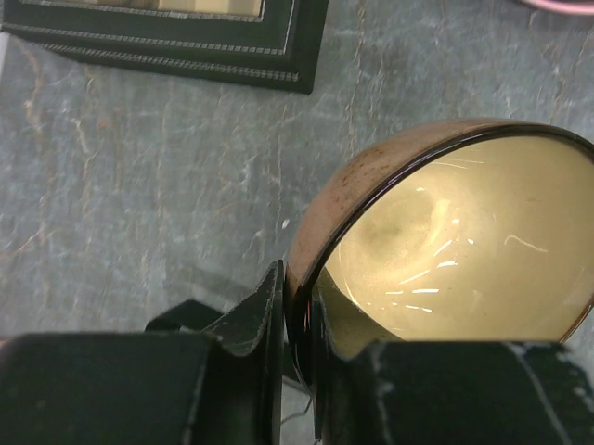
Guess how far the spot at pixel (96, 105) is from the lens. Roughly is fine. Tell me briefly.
Approximately 36cm.
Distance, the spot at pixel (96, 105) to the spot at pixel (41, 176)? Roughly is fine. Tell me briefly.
approx 10cm
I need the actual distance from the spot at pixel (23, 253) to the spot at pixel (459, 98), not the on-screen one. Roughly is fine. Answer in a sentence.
It's about 47cm.
